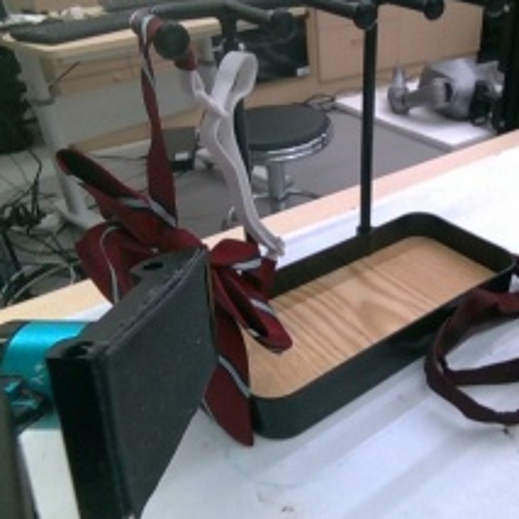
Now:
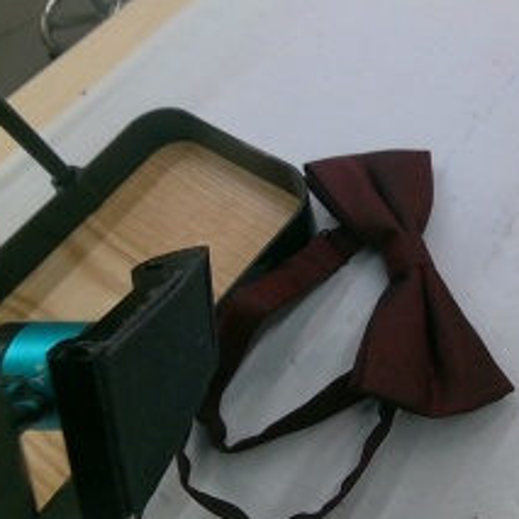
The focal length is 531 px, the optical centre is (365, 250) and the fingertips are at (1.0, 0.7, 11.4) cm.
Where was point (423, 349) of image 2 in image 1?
out of view
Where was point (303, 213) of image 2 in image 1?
[507, 274]
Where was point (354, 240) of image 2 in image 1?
out of view
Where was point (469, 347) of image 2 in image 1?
out of view
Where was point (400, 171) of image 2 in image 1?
out of view
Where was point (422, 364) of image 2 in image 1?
out of view
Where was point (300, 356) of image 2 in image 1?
[495, 351]
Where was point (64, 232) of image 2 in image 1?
[347, 261]
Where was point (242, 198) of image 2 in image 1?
[462, 268]
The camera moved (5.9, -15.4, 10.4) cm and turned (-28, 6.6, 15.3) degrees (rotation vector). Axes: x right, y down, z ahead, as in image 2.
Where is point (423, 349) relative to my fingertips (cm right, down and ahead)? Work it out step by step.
In image 1: out of view, so can't triangulate
Depth ~ 18.1 cm
Right of the camera = (x - centre x) * depth / focal length = (423 - 365) * 18.1 / 531 = 2.0 cm
Down from the camera = (y - centre y) * depth / focal length = (349 - 250) * 18.1 / 531 = 3.4 cm
From the fingertips = (right, down, depth) - fingertips = (2.0, 3.4, 18.1) - (1.0, 0.7, 11.4) = (1.0, 2.7, 6.7) cm
If I closed now, would that point be between the fingertips? no
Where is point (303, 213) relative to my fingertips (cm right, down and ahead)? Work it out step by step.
In image 1: (507, 274)
Lens distortion: small
Without the rotation = (507, 274) rotated by (28, -6.6, -15.3) degrees = (420, -32)
Parallax in y = -32 - 213 = -245 px
Pixels from centre = -32 - 250 = -282 px
Depth = (focal length * move down - pixels from centre * move ahead) / parallax = (531 * (-15.4) - (-282) * 10.4) / (-245) = (-8177.4 - (-2932.8)) / (-245) = -5244.6 / (-245) = 21.4 cm
Right of the camera = (x - centre x) * depth / focal length = (303 - 365) * 21.4 / 531 = -2.5 cm
Down from the camera = (y - centre y) * depth / focal length = (213 - 250) * 21.4 / 531 = -1.5 cm
From the fingertips = (right, down, depth) - fingertips = (-2.5, -1.5, 21.4) - (1.0, 0.7, 11.4) = (-3.5, -2.2, 10.0) cm
If I closed now, would that point be between the fingertips? no
